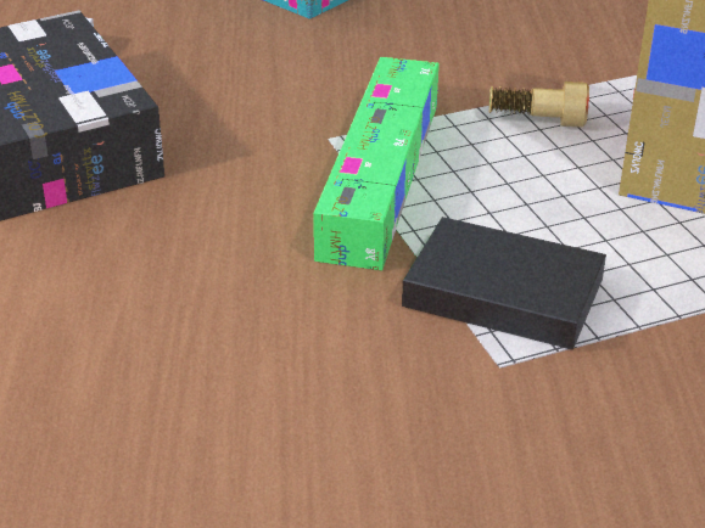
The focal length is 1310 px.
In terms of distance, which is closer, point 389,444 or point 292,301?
point 389,444

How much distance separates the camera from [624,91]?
3.148ft

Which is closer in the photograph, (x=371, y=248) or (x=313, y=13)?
(x=371, y=248)

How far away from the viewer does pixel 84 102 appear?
0.834m

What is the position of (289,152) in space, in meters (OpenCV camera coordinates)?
(-0.043, -0.076, 0.891)

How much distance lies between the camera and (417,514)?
0.629m

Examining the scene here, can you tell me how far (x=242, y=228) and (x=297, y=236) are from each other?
3.6 centimetres

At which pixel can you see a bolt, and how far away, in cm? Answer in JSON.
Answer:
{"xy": [546, 102], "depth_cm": 90.5}

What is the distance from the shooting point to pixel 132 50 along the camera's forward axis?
1010 millimetres

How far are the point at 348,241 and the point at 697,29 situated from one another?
23.7 centimetres

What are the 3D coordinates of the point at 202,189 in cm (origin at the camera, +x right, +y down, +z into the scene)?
(-9.8, -4.9, 85.4)

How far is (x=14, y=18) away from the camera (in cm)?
105.3

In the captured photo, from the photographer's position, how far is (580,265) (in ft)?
2.476

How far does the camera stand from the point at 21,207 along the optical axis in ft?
2.704

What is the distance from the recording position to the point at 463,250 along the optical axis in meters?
0.766

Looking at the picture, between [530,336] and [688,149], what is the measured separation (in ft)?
0.573

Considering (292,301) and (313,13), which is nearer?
(292,301)

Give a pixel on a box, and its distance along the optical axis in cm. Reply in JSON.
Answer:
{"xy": [376, 166], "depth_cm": 81.0}

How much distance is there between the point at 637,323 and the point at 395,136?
19.9cm
